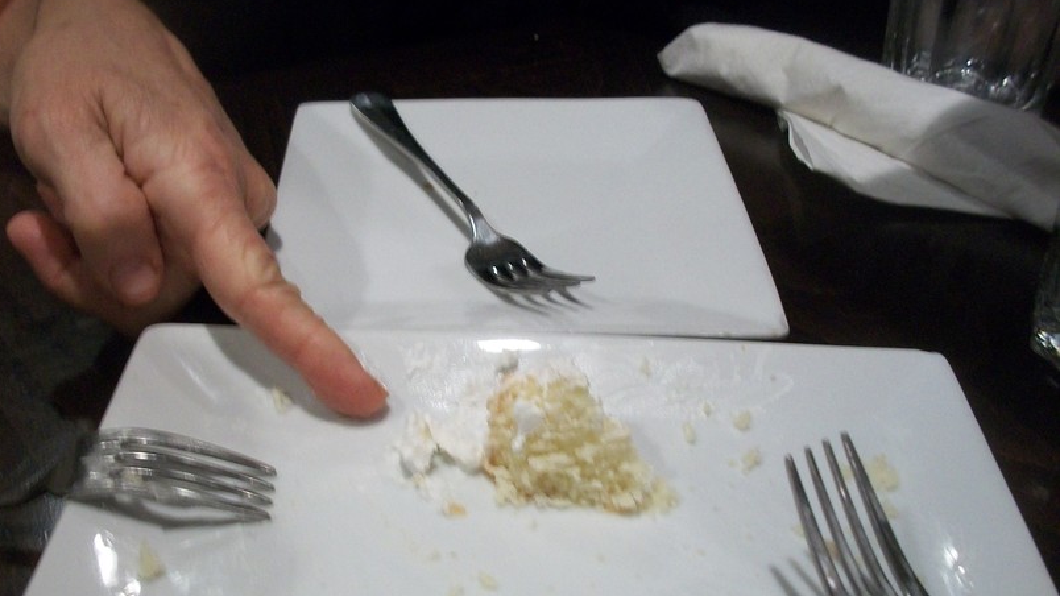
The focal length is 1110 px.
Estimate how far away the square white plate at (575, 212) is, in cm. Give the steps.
Opposite edges: (273, 215), (750, 215)
Physical size ≈ 20.1 cm
Size in the image = 750 - 273 = 477 px
Depth = focal length × physical size / size in the image = 1110 × 20.1 / 477 = 46.8 cm
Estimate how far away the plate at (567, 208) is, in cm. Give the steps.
Opposite edges: (273, 212), (751, 222)
Physical size ≈ 20.2 cm
Size in the image = √((751 - 273)² + (222 - 212)²) = 478 px
Depth = focal length × physical size / size in the image = 1110 × 20.2 / 478 = 46.9 cm
